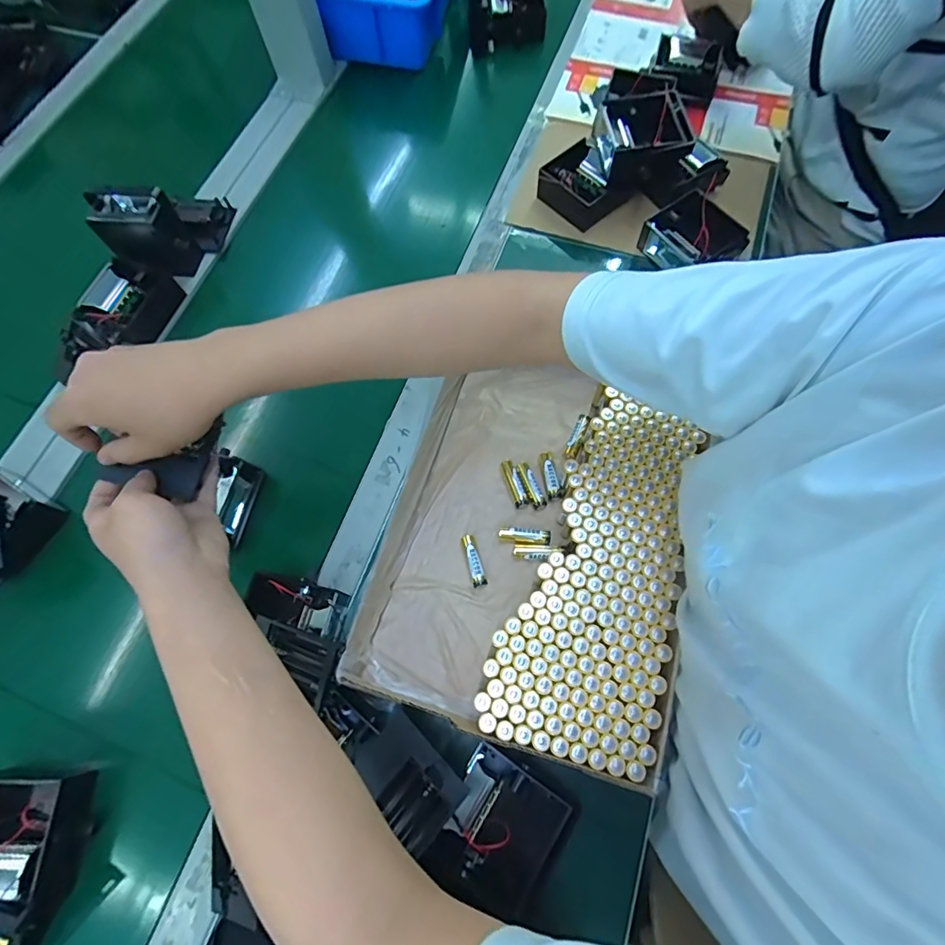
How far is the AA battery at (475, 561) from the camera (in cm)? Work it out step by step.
Opposite edges: (466, 535), (480, 586)
True size ~ 5.1 cm
Size in pixels = sqrt((480 - 466)**2 + (586 - 535)**2) = 53 px
Focal length ~ 490 px
Depth = focal length * true size / size in pixels = 490 * 5.1 / 53 = 47.2 cm
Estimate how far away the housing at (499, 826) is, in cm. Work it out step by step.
Opposite edges: (526, 771), (461, 900)
True size ~ 11.0 cm
Size in pixels = sqrt((526 - 461)**2 + (900 - 771)**2) = 144 px
Depth = focal length * true size / size in pixels = 490 * 11.0 / 144 = 37.4 cm
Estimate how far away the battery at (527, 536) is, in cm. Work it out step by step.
Opposite edges: (498, 534), (550, 537)
True size ~ 5.0 cm
Size in pixels = sqrt((550 - 498)**2 + (537 - 534)**2) = 52 px
Depth = focal length * true size / size in pixels = 490 * 5.0 / 52 = 47.1 cm
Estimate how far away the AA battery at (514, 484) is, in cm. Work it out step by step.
Opposite edges: (504, 460), (522, 507)
True size ~ 5.0 cm
Size in pixels = sqrt((522 - 504)**2 + (507 - 460)**2) = 50 px
Depth = focal length * true size / size in pixels = 490 * 5.0 / 50 = 49.0 cm
